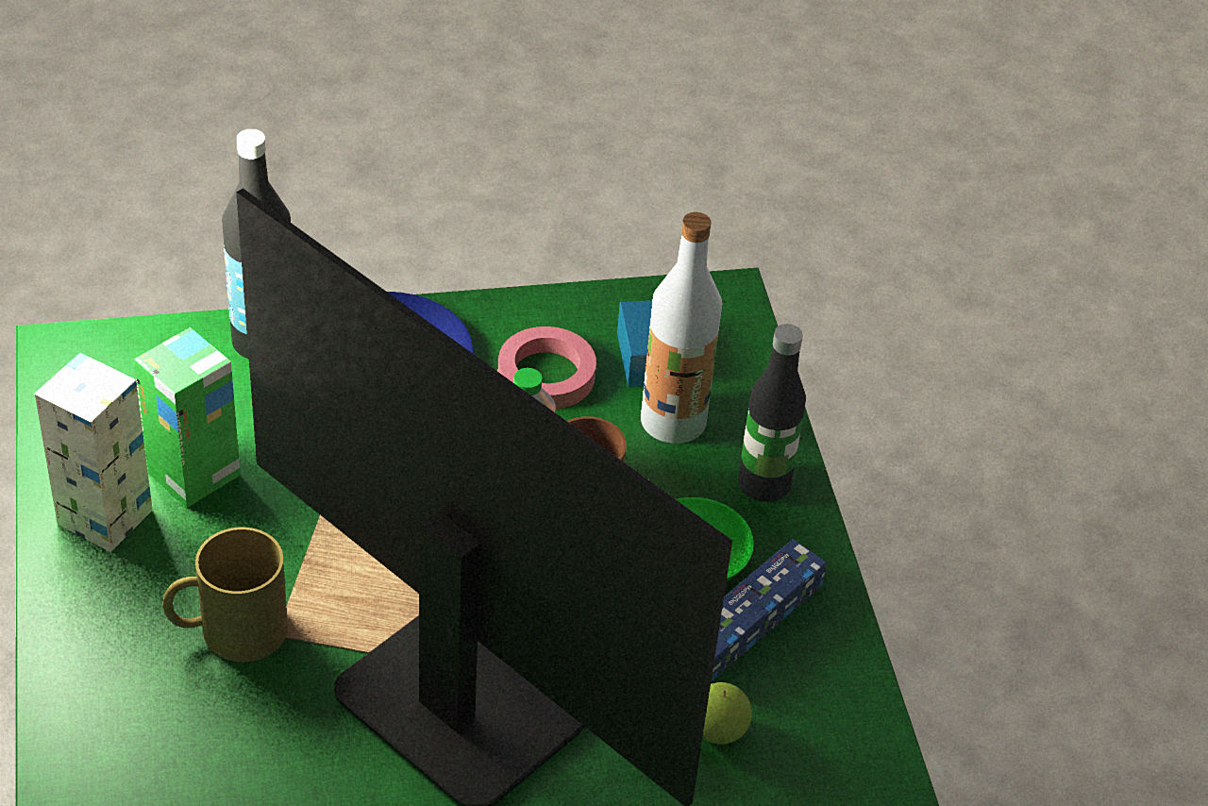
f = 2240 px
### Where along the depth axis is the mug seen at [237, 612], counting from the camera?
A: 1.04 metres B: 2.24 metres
B: 2.24 metres

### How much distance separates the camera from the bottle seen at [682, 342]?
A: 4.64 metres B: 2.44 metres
B: 2.44 metres

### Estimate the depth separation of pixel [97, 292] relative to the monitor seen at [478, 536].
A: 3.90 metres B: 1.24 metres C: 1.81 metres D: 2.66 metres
C: 1.81 metres

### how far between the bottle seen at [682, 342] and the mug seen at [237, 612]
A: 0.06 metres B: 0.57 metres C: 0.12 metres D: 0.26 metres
B: 0.57 metres

